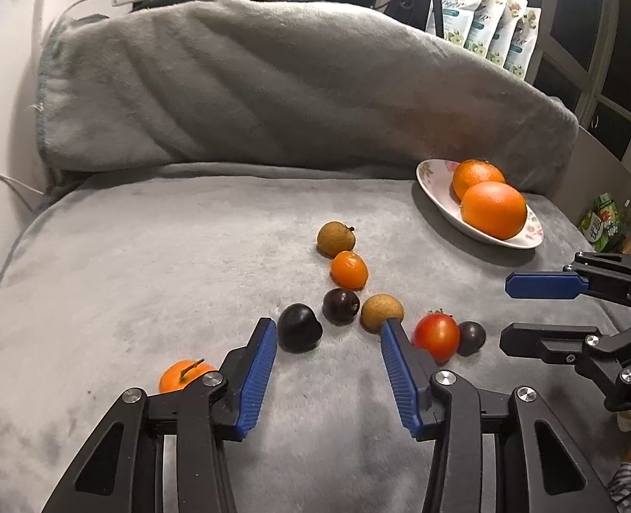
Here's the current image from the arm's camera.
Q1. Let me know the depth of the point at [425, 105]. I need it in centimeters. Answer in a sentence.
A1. The distance from the camera to the point at [425, 105] is 26.6 cm.

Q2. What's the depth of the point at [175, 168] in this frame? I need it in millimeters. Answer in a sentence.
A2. The camera sees the point at [175, 168] at a depth of 272 mm.

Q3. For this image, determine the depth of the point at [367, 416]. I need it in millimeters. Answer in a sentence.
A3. Measured from the camera, the point at [367, 416] is 134 mm away.

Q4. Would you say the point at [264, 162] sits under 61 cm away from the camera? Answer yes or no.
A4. Yes.

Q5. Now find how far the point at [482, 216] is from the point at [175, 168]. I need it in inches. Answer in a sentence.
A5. The vector from the point at [175, 168] to the point at [482, 216] has a length of 12.8 in.

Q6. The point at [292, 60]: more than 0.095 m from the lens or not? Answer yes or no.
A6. Yes.

